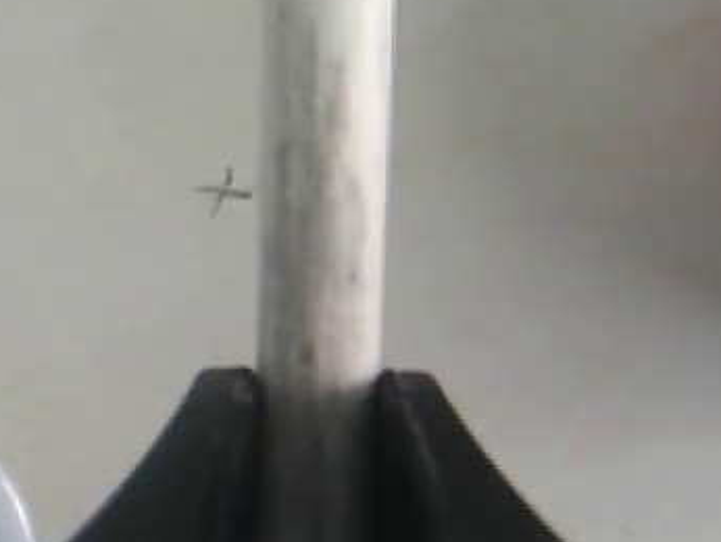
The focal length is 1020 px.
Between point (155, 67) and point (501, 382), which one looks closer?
point (155, 67)

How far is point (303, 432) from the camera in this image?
106mm

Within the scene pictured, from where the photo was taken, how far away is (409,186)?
0.18 m

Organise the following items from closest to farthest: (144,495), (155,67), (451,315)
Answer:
1. (144,495)
2. (155,67)
3. (451,315)

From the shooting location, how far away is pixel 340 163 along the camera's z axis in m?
0.10

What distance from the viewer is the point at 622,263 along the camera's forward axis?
0.20m

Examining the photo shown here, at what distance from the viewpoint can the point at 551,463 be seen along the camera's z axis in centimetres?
20.1

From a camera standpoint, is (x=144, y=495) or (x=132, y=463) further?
(x=132, y=463)

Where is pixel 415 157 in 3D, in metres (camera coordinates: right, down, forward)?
(0.010, -0.020, 0.182)

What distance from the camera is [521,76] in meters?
0.18

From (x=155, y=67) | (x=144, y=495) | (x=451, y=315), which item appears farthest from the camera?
(x=451, y=315)

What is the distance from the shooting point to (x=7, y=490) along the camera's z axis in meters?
0.17

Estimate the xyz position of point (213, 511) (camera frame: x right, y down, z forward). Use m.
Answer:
(-0.012, 0.020, 0.087)

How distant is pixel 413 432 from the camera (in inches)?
3.98

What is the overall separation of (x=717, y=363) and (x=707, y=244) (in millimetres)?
24

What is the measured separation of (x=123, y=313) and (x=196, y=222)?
0.066ft

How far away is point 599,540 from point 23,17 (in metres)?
0.14

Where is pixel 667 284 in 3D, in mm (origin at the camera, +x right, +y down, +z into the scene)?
(58, 2, 199)

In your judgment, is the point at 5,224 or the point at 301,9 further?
the point at 5,224

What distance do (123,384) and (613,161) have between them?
97 mm

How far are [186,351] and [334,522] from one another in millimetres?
79

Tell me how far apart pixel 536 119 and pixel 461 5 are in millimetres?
25

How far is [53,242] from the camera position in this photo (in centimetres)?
17.1
